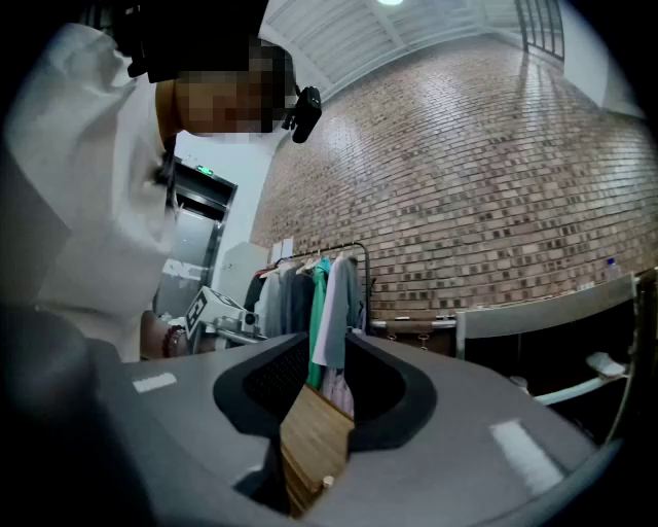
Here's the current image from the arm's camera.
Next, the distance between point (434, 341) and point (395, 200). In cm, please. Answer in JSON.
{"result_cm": 102}
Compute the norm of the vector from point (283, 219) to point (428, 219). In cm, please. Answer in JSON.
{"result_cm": 170}
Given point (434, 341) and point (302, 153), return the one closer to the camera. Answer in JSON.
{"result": "point (434, 341)"}
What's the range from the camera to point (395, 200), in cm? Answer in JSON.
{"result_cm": 111}
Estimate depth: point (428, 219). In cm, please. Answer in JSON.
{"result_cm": 93}
